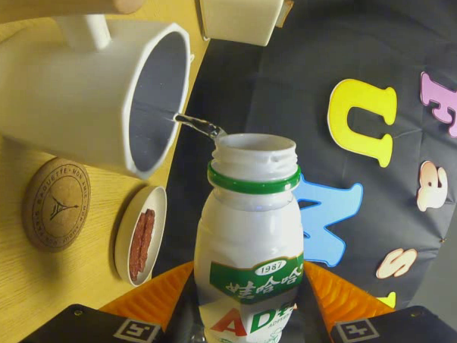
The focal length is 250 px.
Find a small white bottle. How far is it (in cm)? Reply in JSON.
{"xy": [249, 227], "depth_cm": 9.6}
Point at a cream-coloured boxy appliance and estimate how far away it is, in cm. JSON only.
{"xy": [246, 7], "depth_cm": 38.0}
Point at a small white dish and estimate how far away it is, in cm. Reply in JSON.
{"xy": [148, 193], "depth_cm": 34.2}
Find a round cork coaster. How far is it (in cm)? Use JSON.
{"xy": [57, 191], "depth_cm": 14.5}
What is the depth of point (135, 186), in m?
0.347
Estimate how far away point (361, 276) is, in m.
0.855
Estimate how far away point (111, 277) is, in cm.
28.5
